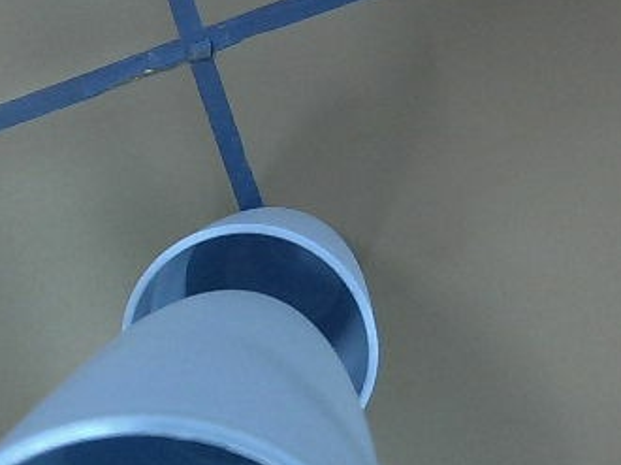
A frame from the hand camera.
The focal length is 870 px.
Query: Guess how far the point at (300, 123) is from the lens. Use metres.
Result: I'd estimate 0.350m.
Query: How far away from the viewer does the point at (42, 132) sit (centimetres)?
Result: Estimated at 36.1cm.
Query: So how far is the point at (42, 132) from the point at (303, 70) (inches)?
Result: Somewhere around 4.4in.
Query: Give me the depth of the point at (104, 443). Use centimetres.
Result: About 21.8cm.
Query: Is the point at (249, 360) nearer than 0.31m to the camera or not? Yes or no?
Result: Yes
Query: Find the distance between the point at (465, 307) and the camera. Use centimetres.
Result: Somewhere near 35.8cm.
